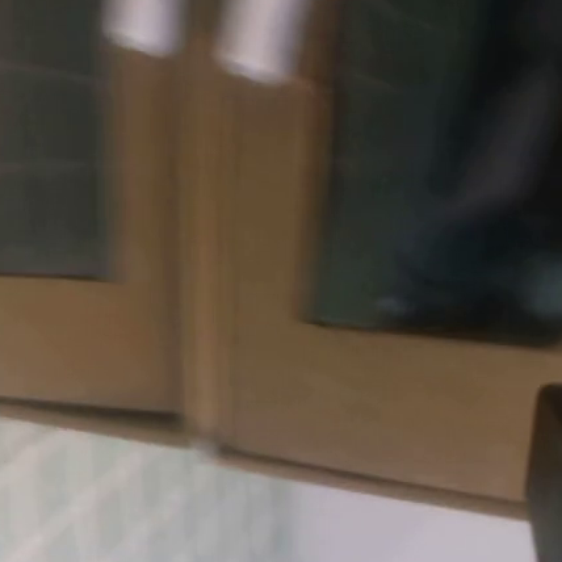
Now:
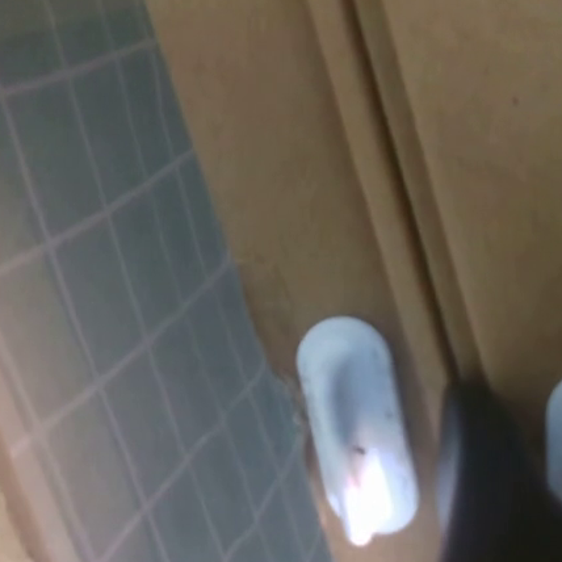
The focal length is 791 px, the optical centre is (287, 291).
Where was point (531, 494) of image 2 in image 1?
on the gripper
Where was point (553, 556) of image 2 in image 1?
on the gripper
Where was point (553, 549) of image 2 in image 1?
on the gripper
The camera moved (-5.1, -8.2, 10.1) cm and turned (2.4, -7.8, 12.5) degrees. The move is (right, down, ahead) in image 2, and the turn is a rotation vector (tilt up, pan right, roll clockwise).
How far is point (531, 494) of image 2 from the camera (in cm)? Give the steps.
Match in image 1: it moves with the camera, so can't triangulate
Depth ≈ 8.2 cm
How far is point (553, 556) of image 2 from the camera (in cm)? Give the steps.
Match in image 1: it moves with the camera, so can't triangulate
Depth ≈ 7.0 cm
